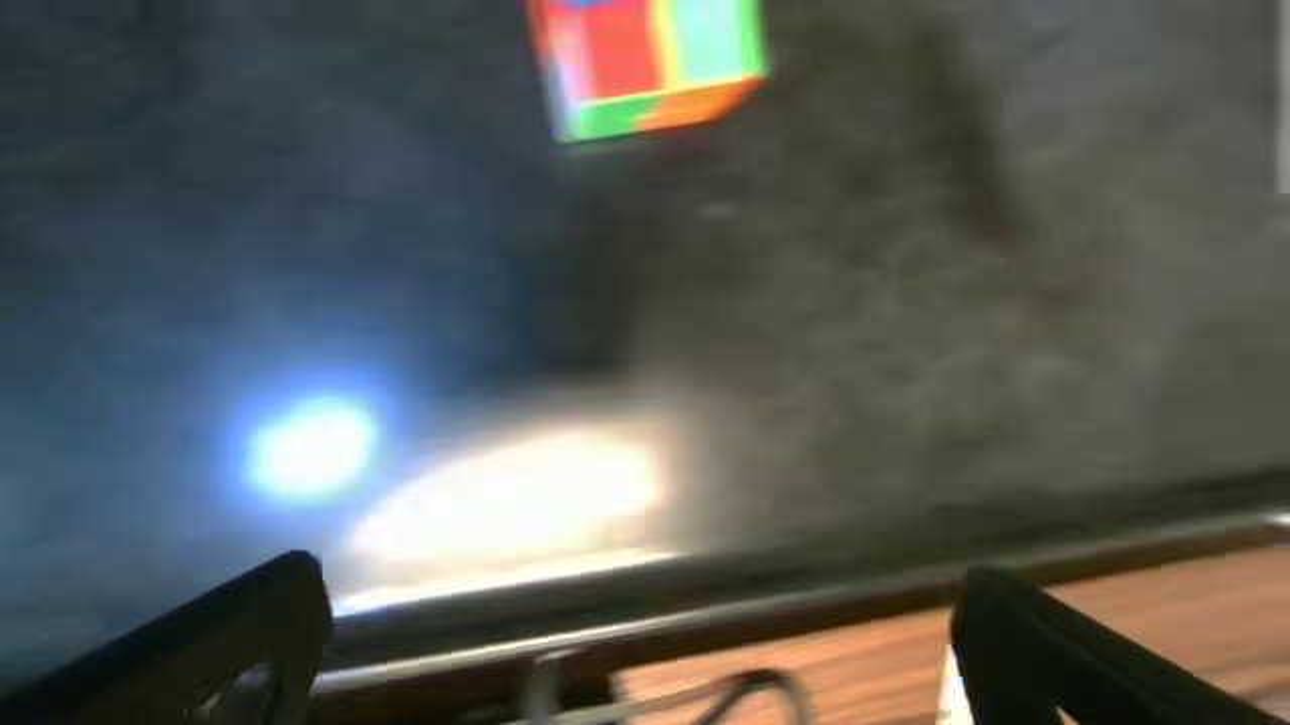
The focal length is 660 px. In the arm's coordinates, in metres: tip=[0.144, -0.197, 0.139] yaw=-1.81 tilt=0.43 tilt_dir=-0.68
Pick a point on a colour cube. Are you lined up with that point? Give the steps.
Colour cube: pixel (652, 61)
Spot straight below the gripper: (572, 415)
Gap right in the picture: about 0.016 m
Gap up in the picture: about 0.104 m
Picture right, in the arm's axes = (cos(yaw), sin(yaw)) = (cos(-1.81), sin(-1.81)) = (-0.237, -0.972)
Picture up, in the arm's axes = (-sin(yaw), cos(yaw)) = (0.972, -0.237)
Move = gap right * picture right + gap up * picture up = 0.016 * (-0.237, -0.972) + 0.104 * (0.972, -0.237) = (0.097, -0.040) m
Goal = tip + move = (0.144, -0.197) + (0.097, -0.040) = (0.241, -0.237) m
Length of the move = sqrt(0.097^2 + (-0.040)^2) = 0.105 m
Lined up (within 0.02 m)? 0.105 >= 0.02, so no
